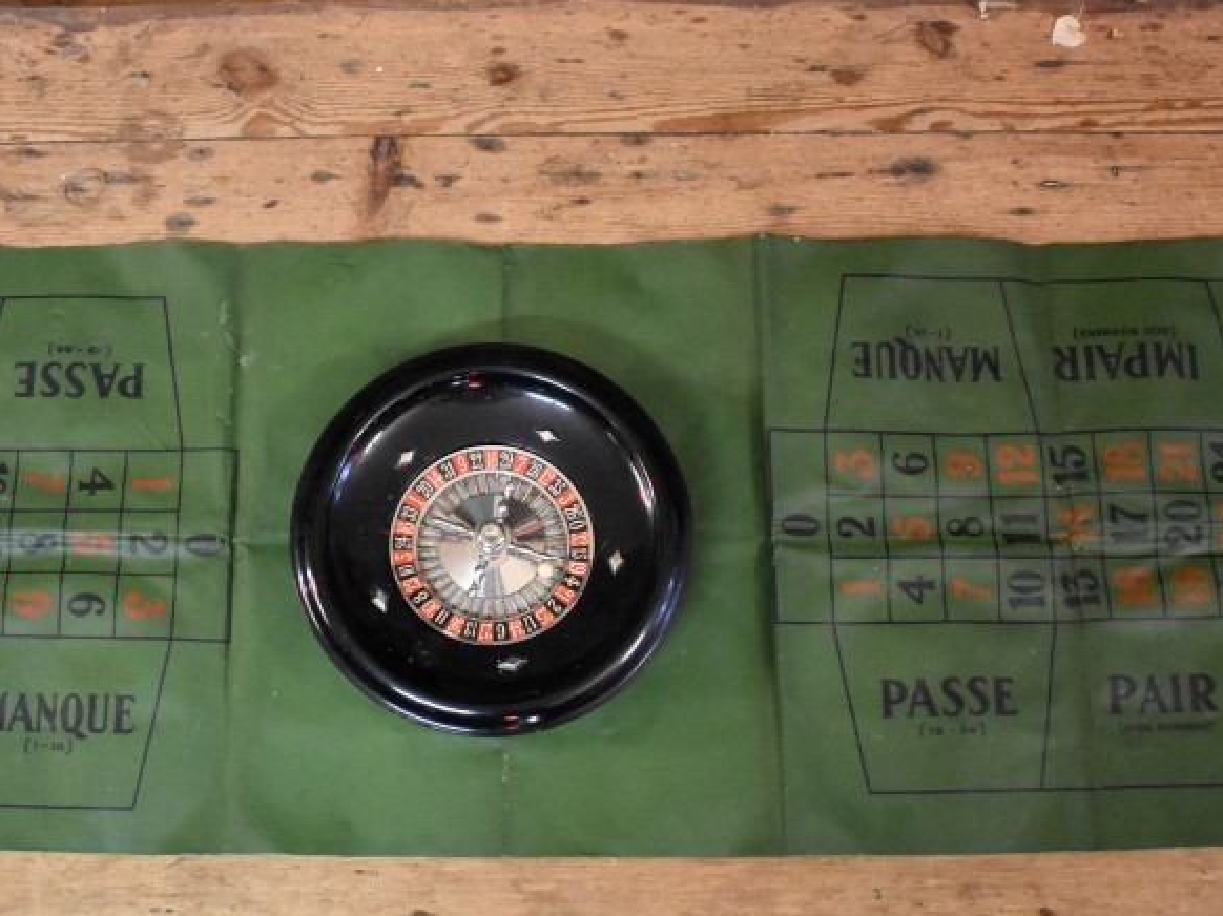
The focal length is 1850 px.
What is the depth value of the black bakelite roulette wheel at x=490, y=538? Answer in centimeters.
117.5
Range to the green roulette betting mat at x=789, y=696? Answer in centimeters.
120.5
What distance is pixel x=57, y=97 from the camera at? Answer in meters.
1.314
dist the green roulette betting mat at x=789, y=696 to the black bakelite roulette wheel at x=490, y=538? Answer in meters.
0.221
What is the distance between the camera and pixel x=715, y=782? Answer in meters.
1.199
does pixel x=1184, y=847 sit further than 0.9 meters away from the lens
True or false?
True.
